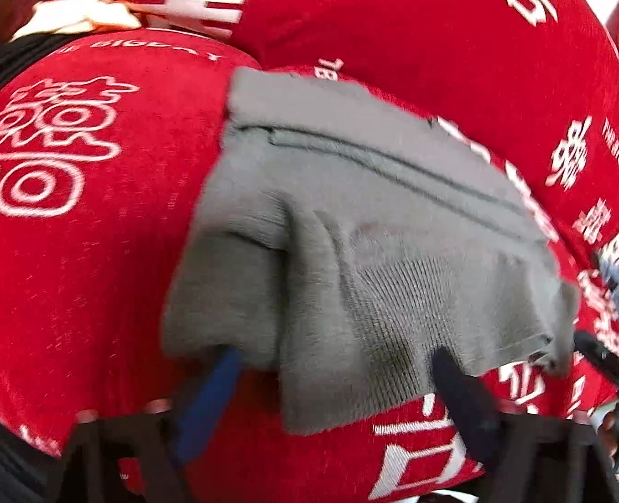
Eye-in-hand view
Prompt: How far off is pixel (448,384) from whoever took this picture? Roughly is fine.
Response: approx. 0.08 m

Prompt: depth from camera for pixel (177,127)
Roughly is fine.
Response: approx. 0.20 m

Prompt: Would pixel (340,451) be farther from the viewpoint than pixel (221,364)? Return a boolean.
Response: true

Prompt: Estimate how far from the lens pixel (321,178) is. Roughly is fine.
Response: approx. 0.19 m

Prompt: what depth is pixel (515,83) at
Roughly is fine.
Response: approx. 0.33 m

Prompt: How far away does pixel (544,100) sit from the point where this was shot? Roughly is fine.
Response: approx. 0.33 m

